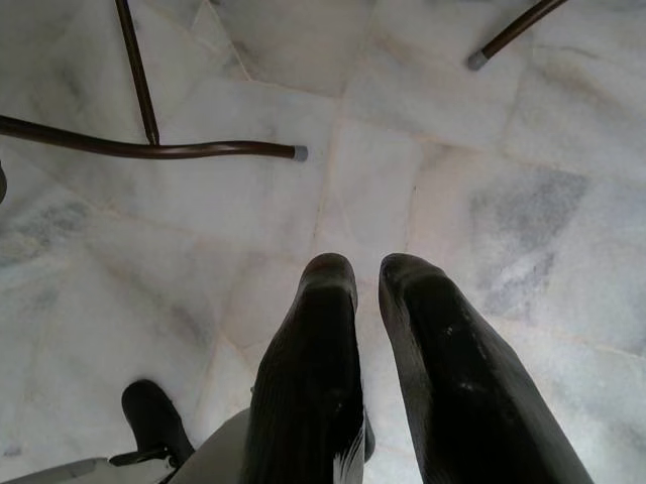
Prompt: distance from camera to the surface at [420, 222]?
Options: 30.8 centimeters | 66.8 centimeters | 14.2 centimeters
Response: 66.8 centimeters

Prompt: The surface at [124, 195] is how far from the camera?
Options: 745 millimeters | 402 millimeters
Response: 745 millimeters

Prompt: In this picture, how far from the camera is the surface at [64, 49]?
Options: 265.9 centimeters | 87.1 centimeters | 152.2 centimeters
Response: 87.1 centimeters

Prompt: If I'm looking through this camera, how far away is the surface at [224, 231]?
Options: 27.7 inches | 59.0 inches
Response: 27.7 inches

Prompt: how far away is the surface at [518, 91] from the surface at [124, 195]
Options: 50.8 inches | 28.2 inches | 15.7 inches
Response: 28.2 inches

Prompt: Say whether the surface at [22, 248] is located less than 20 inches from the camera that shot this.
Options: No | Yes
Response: No

